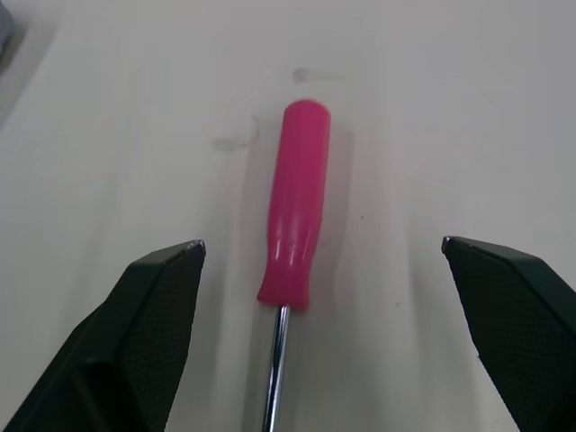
I want to know how far the spot at (415, 328) is from the pink-handled screwdriver near (292, 206).
60 millimetres
What is the distance between the spot at (488, 256) and the spot at (400, 290), measured point to point?
50 millimetres
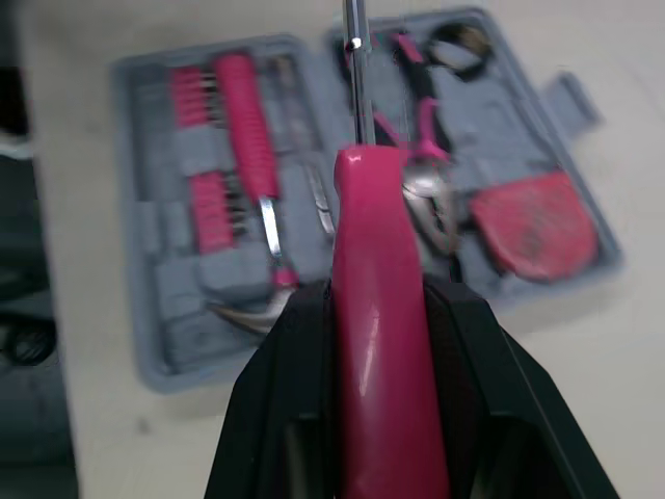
I want to know how far the spot at (539, 151) is from the screwdriver handle near (378, 313).
214 millimetres
What is the distance between the spot at (548, 107) and the spot at (62, 186), measured point to point?
291 millimetres
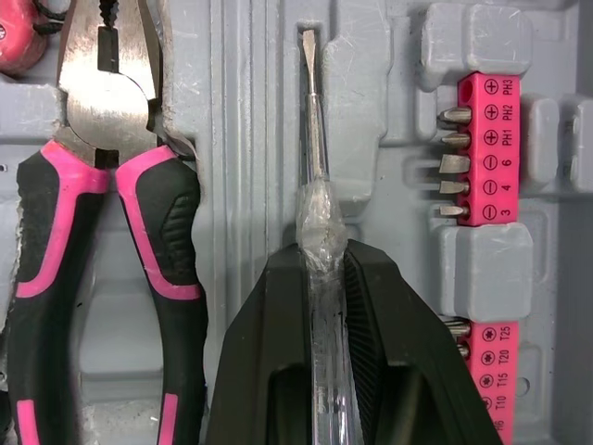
I want to know how far the spot at (530, 96) is from the spot at (361, 418).
108 millimetres
What is the distance between the spot at (43, 90) and the spot at (218, 304), measured point to point?
79 millimetres
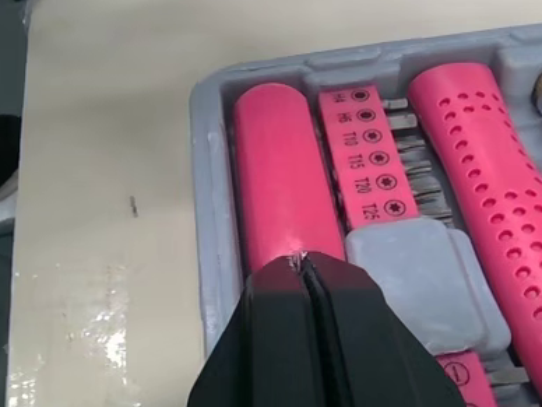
I want to know how far the spot at (112, 35) is from the pink handle near (278, 176).
114 millimetres
What is the distance between the spot at (136, 255) and the spot at (141, 277), measured point to point?
7 millimetres
